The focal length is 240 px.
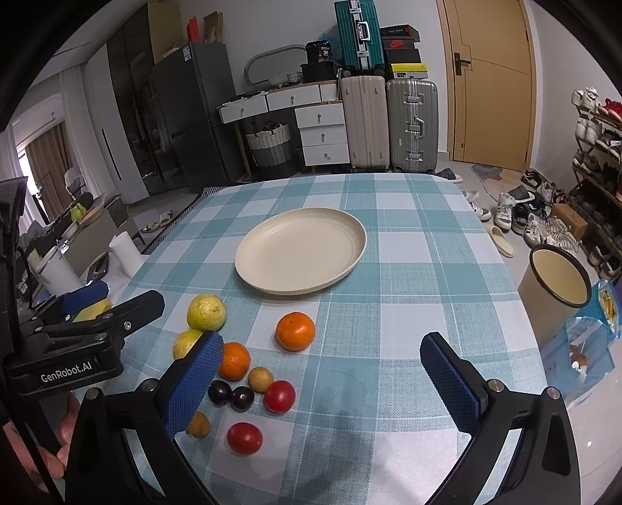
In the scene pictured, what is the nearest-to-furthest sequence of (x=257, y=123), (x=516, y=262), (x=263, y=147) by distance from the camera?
(x=516, y=262)
(x=263, y=147)
(x=257, y=123)

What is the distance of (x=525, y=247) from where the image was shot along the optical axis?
0.912 metres

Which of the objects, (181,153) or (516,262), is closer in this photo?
(516,262)

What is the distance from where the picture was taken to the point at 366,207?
440mm

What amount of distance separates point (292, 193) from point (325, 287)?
0.324 metres

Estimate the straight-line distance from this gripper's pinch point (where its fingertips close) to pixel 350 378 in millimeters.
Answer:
111

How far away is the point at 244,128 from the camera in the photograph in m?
1.706

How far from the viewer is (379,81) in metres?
1.141

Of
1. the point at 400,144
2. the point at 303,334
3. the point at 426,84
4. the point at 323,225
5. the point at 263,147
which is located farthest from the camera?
the point at 263,147

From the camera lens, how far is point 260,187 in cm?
59.6

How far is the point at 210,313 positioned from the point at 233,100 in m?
1.843

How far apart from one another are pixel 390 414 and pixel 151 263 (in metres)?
0.506

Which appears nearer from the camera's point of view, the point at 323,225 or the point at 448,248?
the point at 448,248

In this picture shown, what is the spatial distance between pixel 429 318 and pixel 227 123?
6.321 feet

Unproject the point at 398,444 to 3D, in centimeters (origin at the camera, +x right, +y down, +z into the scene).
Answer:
(6.5, 15.0, 15.6)

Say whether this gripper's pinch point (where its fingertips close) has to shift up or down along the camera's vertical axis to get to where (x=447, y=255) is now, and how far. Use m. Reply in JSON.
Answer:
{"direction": "up", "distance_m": 0.057}

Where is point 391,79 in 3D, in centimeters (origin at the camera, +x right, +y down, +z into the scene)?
(46.3, -127.6, 117.2)

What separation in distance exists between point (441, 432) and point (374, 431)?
62 millimetres

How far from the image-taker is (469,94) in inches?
51.17

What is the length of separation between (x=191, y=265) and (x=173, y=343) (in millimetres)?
165

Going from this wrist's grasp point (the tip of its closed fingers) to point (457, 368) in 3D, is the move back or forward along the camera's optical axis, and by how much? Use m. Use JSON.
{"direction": "back", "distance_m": 0.054}

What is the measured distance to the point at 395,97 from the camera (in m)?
1.188

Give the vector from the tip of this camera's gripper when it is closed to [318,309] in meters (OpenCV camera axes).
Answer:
(-0.006, 0.011, 0.150)

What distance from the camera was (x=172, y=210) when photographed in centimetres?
180.7

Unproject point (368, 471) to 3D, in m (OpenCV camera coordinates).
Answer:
(0.038, 0.168, 0.142)

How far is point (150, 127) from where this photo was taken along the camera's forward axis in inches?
63.70

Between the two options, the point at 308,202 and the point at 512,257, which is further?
the point at 512,257
